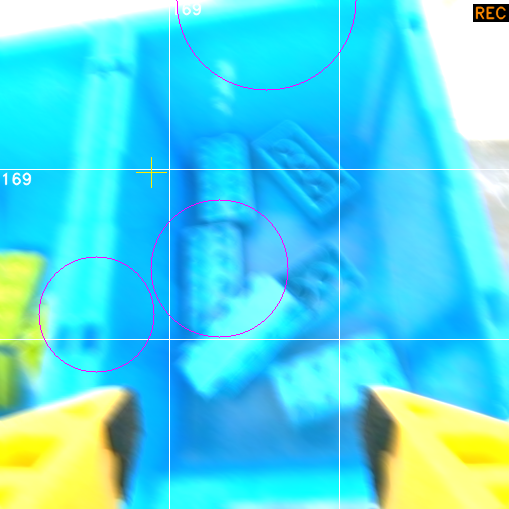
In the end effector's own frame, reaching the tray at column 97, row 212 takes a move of six centimetres left, one centimetre up and nine centimetres forward.
